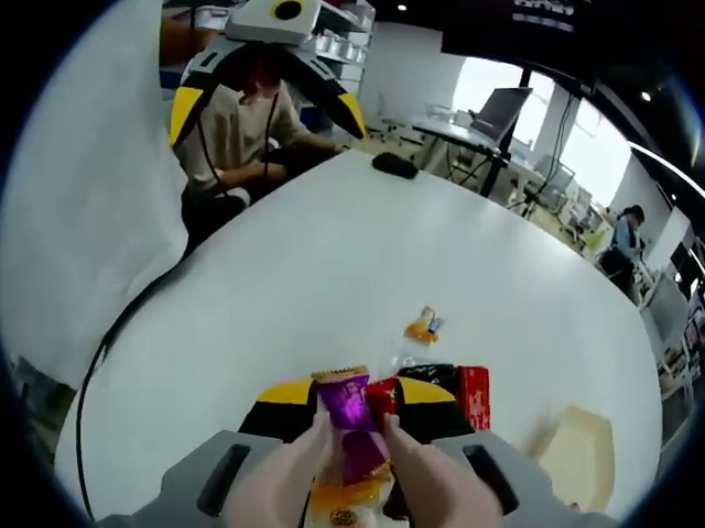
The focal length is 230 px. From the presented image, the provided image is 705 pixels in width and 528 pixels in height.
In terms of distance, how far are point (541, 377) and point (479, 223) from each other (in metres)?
0.285

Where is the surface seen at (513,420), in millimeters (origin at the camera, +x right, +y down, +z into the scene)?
(141, 133, 142)

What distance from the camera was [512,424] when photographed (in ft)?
0.458

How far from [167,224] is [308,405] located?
8.16 inches

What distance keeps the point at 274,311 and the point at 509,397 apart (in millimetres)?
228

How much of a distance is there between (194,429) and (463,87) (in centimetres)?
463.3

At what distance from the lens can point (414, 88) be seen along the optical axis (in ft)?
10.004

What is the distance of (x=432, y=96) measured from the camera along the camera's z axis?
9.957ft

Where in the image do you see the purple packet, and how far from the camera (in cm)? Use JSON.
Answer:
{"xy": [350, 405], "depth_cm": 13.2}

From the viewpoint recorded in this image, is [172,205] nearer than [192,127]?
No

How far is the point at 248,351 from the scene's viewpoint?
0.159m

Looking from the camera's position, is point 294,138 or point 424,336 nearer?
point 424,336

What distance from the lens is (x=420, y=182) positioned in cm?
45.2

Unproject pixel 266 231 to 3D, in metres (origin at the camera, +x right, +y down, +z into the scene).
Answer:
(-0.107, -0.049, 0.258)

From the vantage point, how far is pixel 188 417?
10.9 cm

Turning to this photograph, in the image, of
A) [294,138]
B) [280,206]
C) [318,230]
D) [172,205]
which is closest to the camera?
[172,205]

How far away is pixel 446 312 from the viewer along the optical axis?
219 mm

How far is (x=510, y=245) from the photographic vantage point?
34.7 cm
